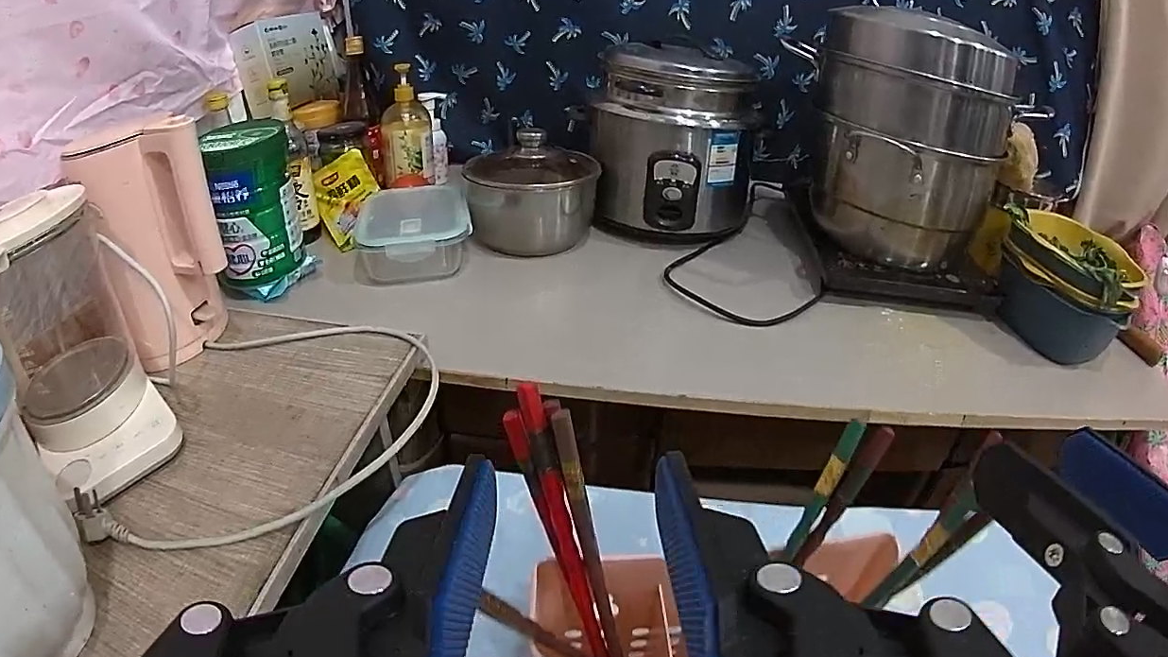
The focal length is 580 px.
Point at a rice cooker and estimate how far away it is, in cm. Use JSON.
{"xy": [674, 119], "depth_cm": 71.5}
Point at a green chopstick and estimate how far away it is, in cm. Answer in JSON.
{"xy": [852, 435], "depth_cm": 24.6}
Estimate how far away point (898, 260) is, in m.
0.673
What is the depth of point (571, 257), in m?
0.780
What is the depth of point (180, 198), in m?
0.431
